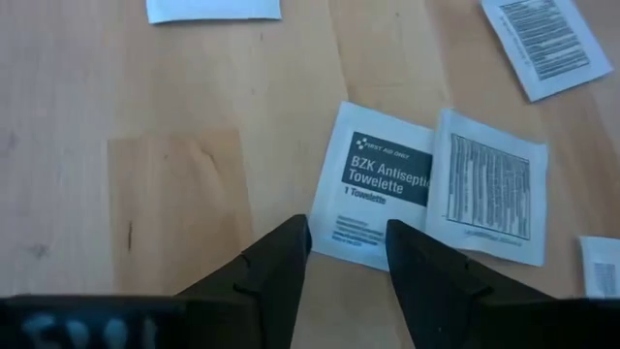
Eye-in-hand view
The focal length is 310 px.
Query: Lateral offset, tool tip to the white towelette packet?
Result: right by 15 millimeters
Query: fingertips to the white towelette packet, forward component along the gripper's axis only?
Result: 11 millimeters
